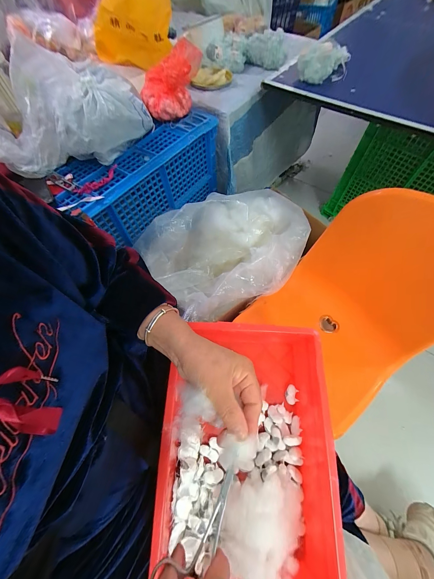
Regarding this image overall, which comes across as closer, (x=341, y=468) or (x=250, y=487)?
(x=250, y=487)

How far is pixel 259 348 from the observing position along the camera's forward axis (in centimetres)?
46.5

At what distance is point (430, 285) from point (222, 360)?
443 mm

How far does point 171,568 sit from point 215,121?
83.9cm

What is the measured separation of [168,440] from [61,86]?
65.2 cm

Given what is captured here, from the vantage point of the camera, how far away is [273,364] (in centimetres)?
46.1

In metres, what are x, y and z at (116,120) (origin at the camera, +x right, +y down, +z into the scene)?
(-0.205, -0.346, 0.464)

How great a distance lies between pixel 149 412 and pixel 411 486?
0.805 meters

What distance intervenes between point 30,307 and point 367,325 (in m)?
0.626

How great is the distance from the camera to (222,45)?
70.1cm

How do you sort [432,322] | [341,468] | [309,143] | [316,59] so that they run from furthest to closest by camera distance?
[309,143], [316,59], [341,468], [432,322]

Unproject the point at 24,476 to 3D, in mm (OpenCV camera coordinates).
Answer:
(-171, 166, 202)

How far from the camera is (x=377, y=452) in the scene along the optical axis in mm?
708

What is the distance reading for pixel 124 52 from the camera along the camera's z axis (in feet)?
2.011

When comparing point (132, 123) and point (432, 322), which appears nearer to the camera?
point (432, 322)

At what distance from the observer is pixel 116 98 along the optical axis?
0.466 metres

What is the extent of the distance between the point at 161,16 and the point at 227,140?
0.929 feet

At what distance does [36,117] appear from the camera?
17.86 inches

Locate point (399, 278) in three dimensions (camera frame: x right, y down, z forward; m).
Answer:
(0.378, -0.024, 0.471)

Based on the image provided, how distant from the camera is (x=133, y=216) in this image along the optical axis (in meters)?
0.569

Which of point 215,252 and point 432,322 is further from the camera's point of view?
point 215,252

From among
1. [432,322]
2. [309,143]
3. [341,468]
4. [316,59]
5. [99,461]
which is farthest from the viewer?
[309,143]

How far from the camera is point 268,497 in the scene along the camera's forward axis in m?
0.311
